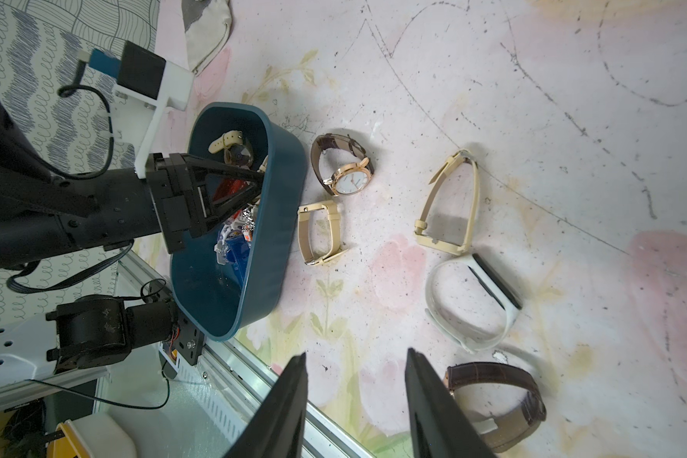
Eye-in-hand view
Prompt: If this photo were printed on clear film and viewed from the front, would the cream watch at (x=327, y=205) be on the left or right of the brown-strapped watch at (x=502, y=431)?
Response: left

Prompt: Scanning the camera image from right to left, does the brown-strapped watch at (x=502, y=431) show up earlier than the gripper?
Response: yes

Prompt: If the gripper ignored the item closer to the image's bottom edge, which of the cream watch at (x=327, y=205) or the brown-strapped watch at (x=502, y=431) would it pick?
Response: the cream watch

